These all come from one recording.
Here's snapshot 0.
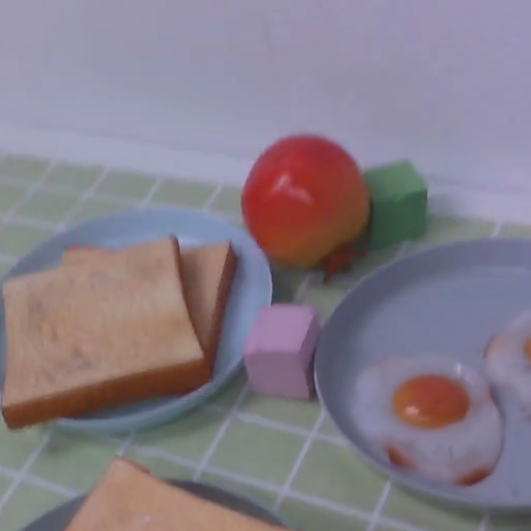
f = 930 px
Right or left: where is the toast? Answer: left
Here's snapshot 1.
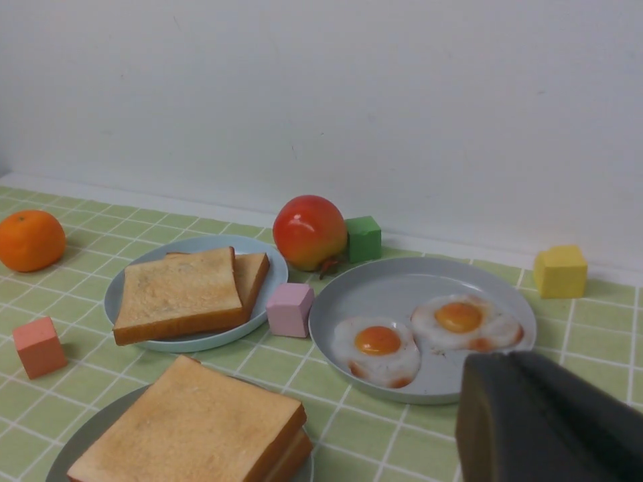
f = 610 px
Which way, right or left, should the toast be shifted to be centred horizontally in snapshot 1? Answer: right
